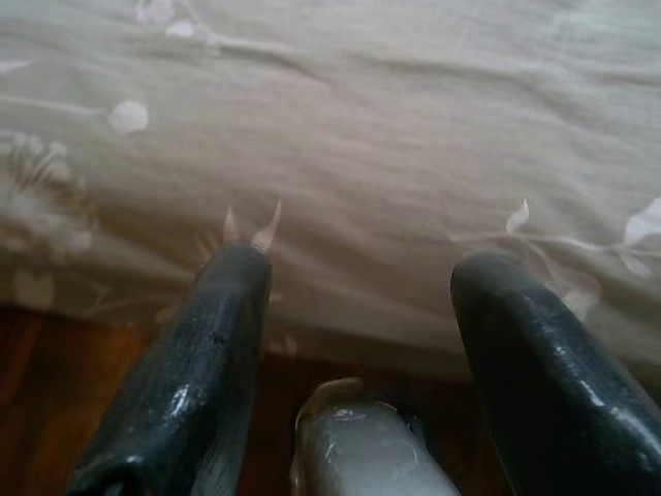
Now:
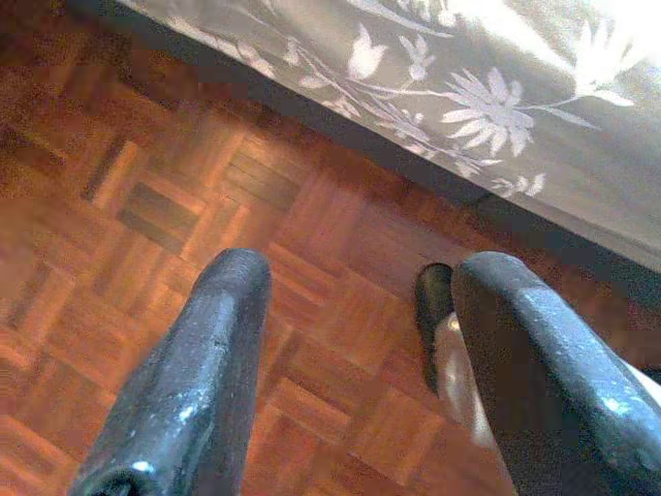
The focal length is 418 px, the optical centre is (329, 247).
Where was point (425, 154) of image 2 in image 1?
hidden
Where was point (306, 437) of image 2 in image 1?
out of view
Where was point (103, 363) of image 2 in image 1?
out of view
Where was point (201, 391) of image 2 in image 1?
on the gripper
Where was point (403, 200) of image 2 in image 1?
hidden
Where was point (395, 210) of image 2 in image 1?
hidden
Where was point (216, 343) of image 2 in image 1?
on the gripper
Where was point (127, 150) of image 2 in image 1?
out of view
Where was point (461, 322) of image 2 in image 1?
on the gripper
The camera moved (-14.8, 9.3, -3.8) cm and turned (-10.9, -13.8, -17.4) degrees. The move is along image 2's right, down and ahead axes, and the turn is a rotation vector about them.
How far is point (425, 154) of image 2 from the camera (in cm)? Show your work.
Same point in image 1: hidden, so can't triangulate
Depth ~ 46.5 cm
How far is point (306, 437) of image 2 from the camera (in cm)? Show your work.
Same point in image 1: out of view, so can't triangulate
Depth ~ 68.6 cm
